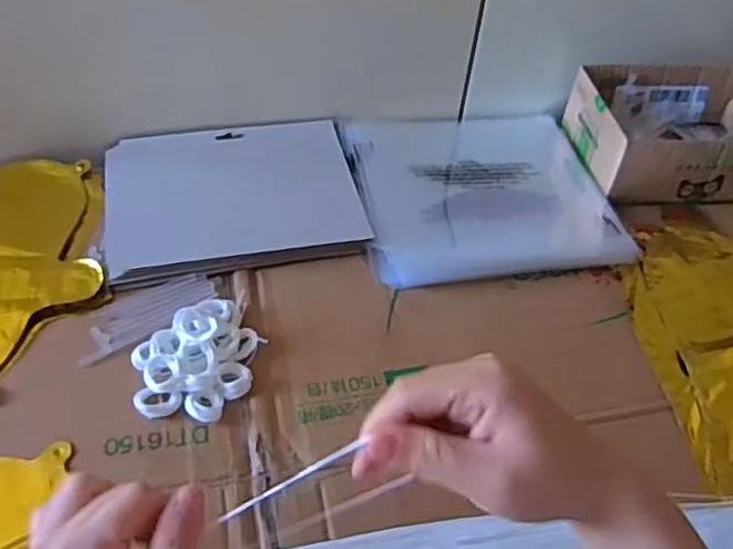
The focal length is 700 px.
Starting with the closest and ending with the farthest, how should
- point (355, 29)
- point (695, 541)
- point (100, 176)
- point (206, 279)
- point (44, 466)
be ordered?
point (695, 541) < point (44, 466) < point (206, 279) < point (100, 176) < point (355, 29)

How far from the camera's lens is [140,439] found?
17.99 inches

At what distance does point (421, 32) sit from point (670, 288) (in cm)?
34.8

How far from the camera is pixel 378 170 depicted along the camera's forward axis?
2.089ft

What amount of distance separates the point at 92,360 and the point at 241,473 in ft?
0.461

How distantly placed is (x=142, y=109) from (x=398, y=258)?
0.314 meters

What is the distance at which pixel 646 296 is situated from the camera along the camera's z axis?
0.570m

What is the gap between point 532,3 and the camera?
27.31 inches

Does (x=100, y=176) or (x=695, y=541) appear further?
(x=100, y=176)

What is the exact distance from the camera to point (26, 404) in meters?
0.468

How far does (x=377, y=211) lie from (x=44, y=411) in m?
0.296

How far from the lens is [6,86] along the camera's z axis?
62.6 centimetres

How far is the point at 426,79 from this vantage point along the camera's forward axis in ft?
2.383

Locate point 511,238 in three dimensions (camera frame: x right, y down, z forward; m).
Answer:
(0.123, -0.031, 0.592)

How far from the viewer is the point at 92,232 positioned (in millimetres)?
579

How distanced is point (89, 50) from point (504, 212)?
412 millimetres

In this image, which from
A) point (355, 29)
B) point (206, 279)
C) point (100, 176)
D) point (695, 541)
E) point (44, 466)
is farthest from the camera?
point (355, 29)

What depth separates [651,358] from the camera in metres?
0.527

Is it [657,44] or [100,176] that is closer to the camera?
[100,176]

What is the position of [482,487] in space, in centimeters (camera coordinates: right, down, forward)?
(4.5, 8.3, 27.3)

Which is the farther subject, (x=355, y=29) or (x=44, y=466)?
(x=355, y=29)

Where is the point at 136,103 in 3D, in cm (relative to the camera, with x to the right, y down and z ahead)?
(-22.5, -16.8, 69.1)

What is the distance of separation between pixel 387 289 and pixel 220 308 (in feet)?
0.430
